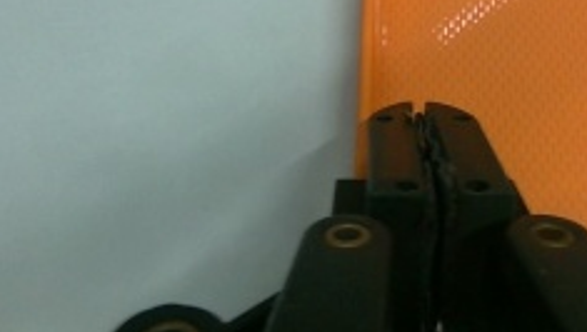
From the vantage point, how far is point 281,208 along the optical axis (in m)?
0.116

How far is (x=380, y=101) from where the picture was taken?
0.119 metres

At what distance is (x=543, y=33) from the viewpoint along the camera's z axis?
11.8 cm

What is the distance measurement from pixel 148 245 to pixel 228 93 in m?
0.037

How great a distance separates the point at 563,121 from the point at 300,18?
0.214 ft

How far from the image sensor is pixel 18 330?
4.55 inches

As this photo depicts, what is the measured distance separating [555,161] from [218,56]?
80mm

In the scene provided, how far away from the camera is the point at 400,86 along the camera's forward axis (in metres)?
0.119

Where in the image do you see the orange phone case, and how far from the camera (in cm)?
[550,58], 11.6 cm

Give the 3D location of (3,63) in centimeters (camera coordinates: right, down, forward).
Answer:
(-6.8, -2.5, 13.7)

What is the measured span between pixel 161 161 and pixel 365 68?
0.049 meters

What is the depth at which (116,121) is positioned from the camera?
12.8cm

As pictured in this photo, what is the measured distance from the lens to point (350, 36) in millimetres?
127

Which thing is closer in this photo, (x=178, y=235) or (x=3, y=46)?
(x=178, y=235)

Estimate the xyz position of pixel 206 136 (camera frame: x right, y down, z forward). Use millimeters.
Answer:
(-19, -7, 124)

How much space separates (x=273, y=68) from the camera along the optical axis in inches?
5.00
